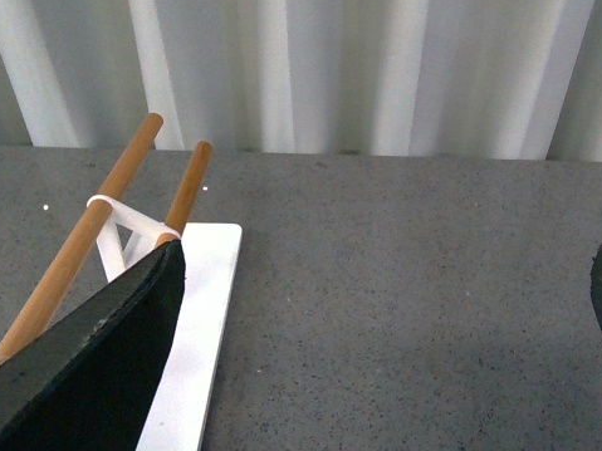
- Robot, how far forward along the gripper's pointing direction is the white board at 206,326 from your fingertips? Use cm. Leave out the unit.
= 20.9
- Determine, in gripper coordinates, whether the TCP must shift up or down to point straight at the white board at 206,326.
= down
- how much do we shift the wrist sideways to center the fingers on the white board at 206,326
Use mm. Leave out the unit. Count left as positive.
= +116
